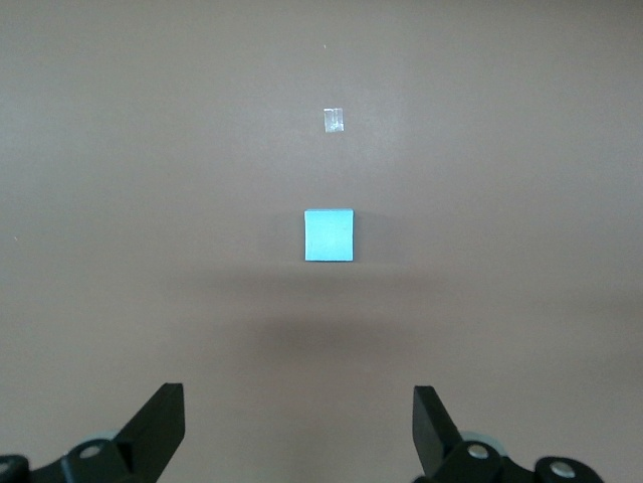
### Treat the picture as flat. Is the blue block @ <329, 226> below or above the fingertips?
above

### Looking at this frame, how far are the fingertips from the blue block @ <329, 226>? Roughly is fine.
13 inches

